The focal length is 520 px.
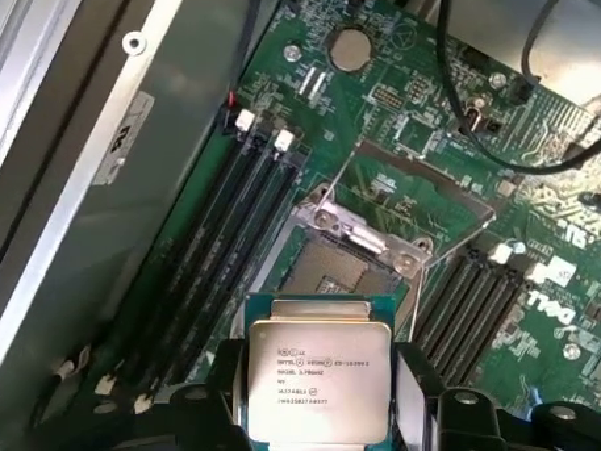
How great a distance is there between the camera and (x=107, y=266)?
22.0 centimetres

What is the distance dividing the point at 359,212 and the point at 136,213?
0.366ft

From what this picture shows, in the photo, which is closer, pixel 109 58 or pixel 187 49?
pixel 109 58

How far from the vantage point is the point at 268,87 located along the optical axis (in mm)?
258

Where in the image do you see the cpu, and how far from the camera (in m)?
(316, 378), 0.140 m

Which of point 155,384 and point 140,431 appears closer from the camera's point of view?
point 140,431

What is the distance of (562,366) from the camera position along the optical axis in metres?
0.273

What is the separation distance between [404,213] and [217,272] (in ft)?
0.326

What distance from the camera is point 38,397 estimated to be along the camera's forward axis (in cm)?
22.3

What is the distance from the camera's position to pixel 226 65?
222 mm

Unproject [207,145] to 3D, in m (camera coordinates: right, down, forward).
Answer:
(-0.048, -0.041, 0.261)

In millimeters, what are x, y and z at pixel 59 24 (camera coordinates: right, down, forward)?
(-133, -111, 276)

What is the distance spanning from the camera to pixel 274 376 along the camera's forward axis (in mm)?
140

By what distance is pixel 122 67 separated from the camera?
0.108 m

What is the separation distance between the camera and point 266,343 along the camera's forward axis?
141 mm

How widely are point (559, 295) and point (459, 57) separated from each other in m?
0.131

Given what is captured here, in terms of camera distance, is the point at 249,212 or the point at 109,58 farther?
the point at 249,212

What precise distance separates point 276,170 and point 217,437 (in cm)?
18.2
